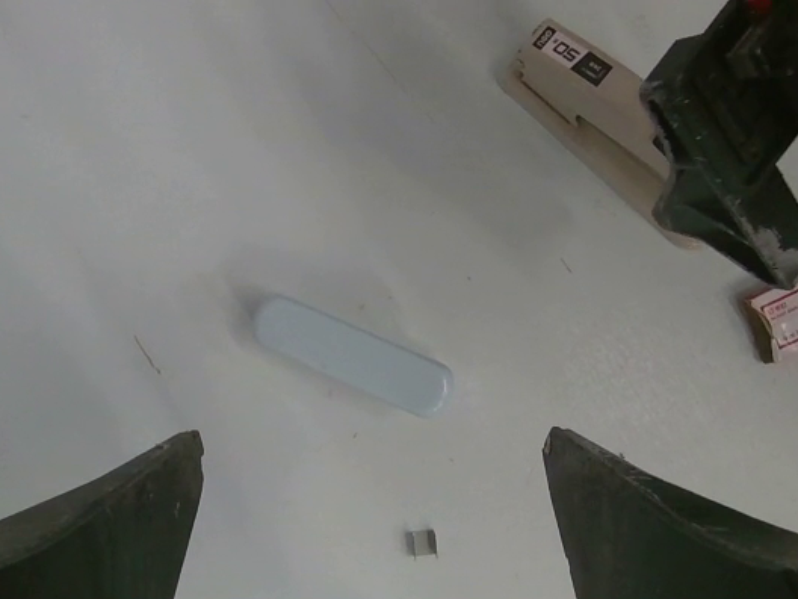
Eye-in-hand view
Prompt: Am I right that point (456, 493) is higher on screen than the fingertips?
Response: No.

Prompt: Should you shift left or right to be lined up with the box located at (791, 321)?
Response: Right.

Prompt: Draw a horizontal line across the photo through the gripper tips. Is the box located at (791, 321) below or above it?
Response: Above.

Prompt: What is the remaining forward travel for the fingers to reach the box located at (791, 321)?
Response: 142mm.

